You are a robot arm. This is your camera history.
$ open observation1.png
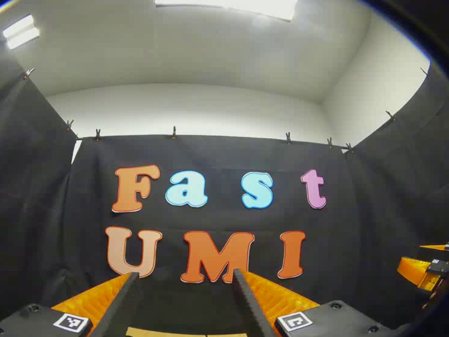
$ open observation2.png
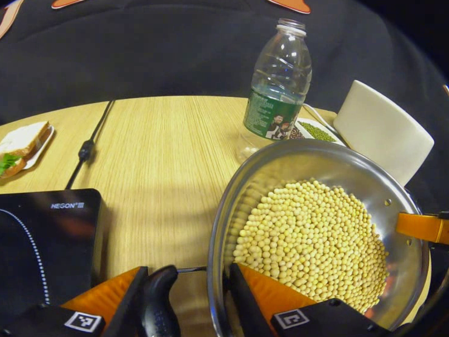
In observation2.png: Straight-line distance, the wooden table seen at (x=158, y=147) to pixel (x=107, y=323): 25 centimetres.
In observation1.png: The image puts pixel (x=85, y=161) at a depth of 71 centimetres.
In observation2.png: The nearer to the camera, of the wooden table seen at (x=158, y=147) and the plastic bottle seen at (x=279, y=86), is the plastic bottle.
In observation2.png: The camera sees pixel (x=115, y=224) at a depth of 17 centimetres.
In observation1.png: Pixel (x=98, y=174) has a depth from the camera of 72 centimetres.
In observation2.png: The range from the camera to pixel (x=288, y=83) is 18 centimetres.
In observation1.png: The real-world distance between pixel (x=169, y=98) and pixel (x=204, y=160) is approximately 110 centimetres.
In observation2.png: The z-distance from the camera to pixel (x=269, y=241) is 17 centimetres.
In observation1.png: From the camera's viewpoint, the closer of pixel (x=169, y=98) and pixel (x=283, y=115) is pixel (x=169, y=98).
